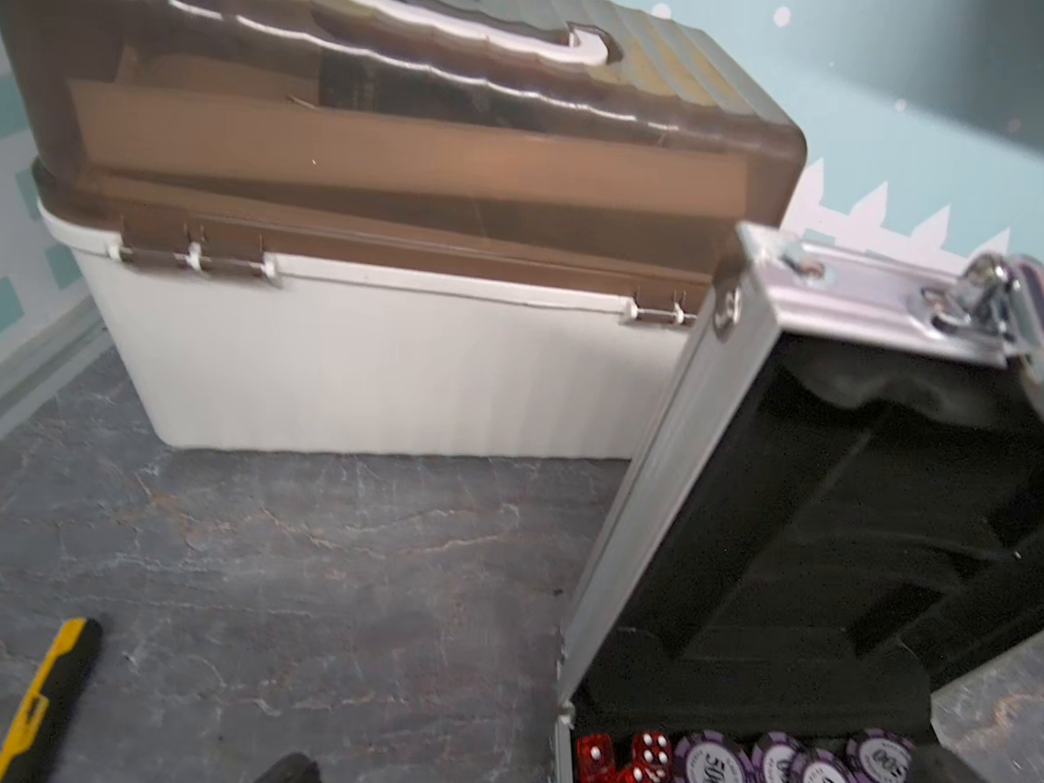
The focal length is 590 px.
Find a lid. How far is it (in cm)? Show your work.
Location: (407, 106)
Opposite edges: (11, 59), (804, 156)
Size in pixels = sqrt((804 - 11)^2 + (156 - 59)^2) = 799 px
Real size: about 29.7 cm
Depth = focal length * real size / size in pixels = 590 * 29.7 / 799 = 21.9 cm
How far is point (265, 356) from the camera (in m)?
0.281
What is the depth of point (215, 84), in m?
0.201
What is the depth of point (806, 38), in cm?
44.0
